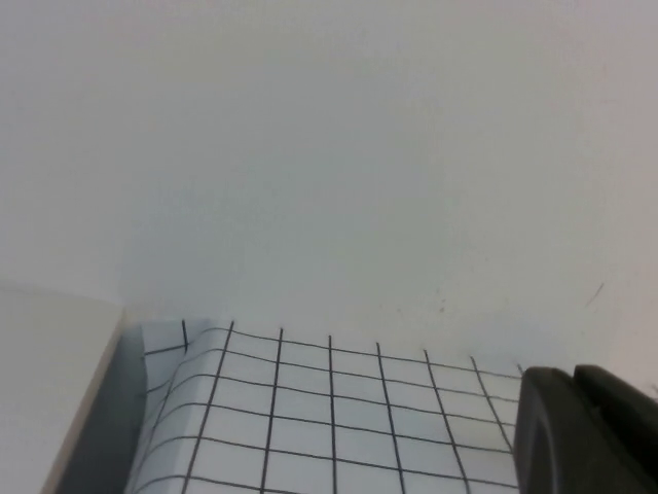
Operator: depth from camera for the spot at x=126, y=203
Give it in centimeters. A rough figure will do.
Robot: 49 cm
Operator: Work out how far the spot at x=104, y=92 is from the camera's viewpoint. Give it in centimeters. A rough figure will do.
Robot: 45 cm
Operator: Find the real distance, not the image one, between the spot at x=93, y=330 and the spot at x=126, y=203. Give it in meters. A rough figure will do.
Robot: 0.11 m
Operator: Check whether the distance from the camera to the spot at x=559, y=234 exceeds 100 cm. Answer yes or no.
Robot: No
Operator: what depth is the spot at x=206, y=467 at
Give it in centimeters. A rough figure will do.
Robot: 39 cm
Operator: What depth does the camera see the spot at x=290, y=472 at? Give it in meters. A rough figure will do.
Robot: 0.40 m
